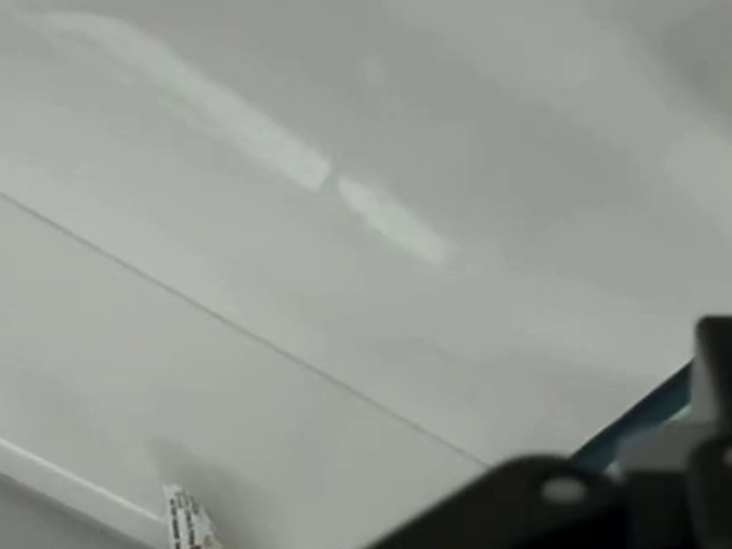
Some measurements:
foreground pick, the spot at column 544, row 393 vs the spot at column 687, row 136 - The spot at column 687, row 136.
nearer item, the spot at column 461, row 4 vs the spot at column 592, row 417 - The spot at column 461, row 4.
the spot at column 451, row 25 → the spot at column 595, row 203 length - 8.9 cm.
